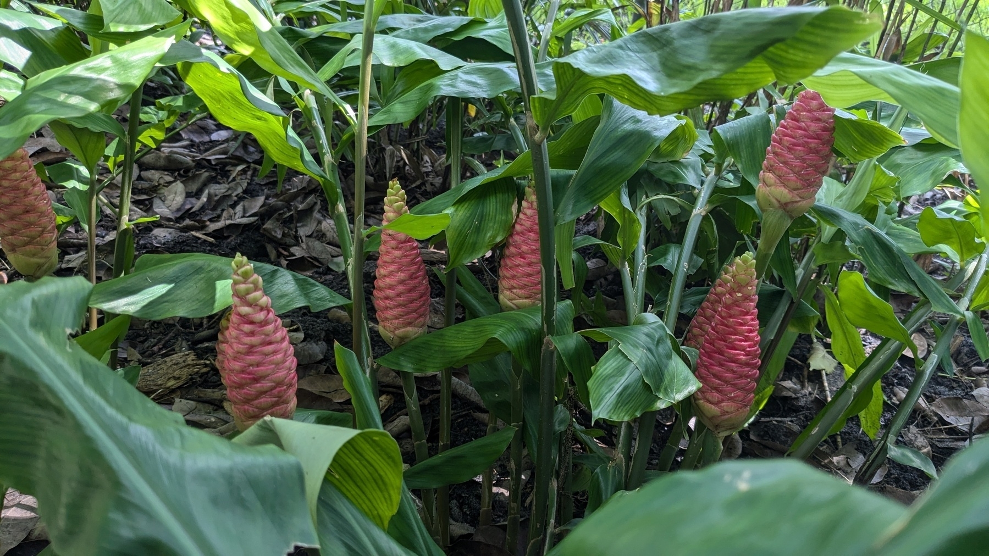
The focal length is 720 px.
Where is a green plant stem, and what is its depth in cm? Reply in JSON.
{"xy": [672, 320], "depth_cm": 54.2}
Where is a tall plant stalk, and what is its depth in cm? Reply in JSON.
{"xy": [448, 314], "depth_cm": 58.6}
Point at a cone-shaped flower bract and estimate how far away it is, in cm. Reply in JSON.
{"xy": [728, 348], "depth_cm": 46.6}
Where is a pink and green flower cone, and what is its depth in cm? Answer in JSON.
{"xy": [793, 169], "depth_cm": 46.4}
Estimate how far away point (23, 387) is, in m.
0.296
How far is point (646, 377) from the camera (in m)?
0.426
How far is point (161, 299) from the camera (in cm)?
42.9
